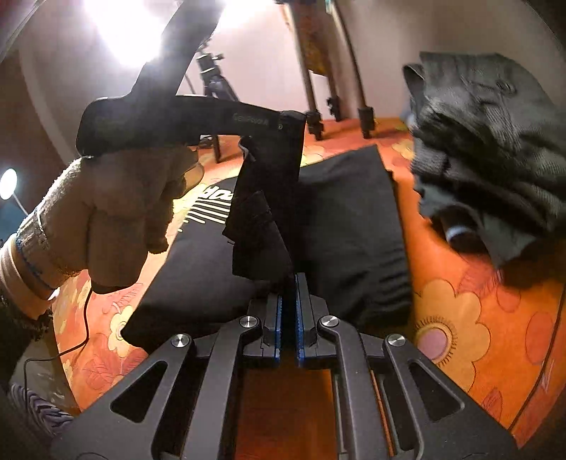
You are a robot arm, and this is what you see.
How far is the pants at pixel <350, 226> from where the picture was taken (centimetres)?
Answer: Approximately 17.2 cm
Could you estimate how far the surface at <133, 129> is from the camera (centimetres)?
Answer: Approximately 7.3 cm
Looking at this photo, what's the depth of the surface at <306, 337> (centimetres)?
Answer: Approximately 7.2 cm
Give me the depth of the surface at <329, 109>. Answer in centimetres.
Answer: Approximately 37.8 cm
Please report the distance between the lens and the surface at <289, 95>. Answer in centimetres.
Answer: Approximately 38.6 cm
